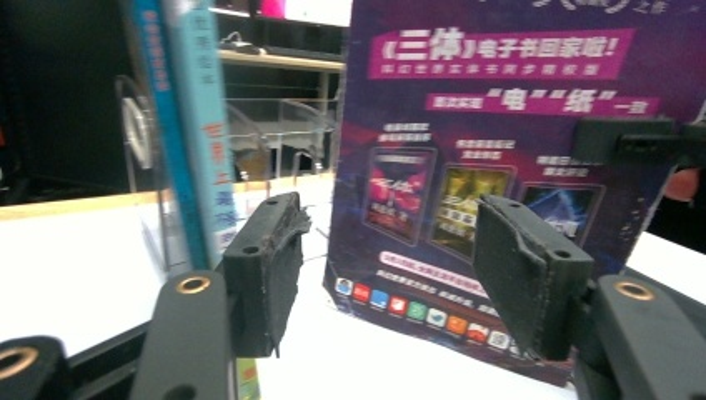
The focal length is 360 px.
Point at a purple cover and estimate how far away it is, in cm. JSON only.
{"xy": [478, 75], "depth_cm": 20.1}
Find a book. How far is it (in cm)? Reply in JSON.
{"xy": [190, 20], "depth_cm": 10.5}
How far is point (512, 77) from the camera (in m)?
0.196
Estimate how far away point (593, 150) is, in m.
0.188
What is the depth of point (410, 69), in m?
0.212
